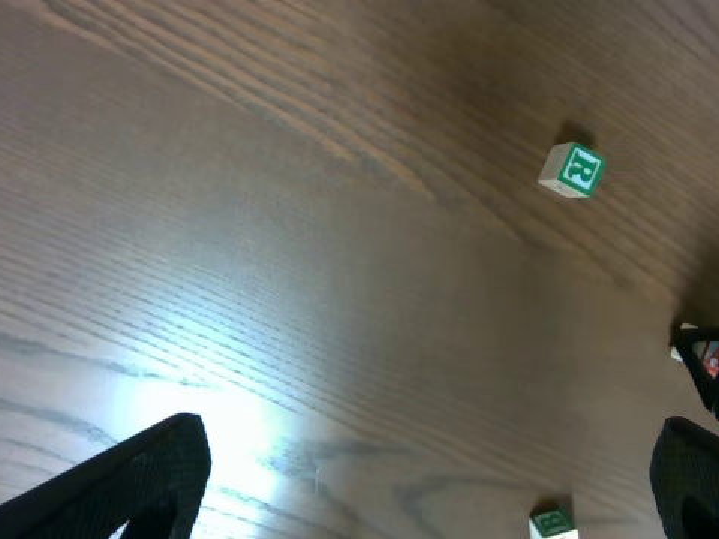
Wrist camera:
How far must the jaws travel forward to reach the level of the cube at [574, 166]?
A. 0.266m
B. 0.437m
Answer:
A
Where's the cube at [574, 166] relative to the claw, left or right?
A. left
B. right
Answer:
B
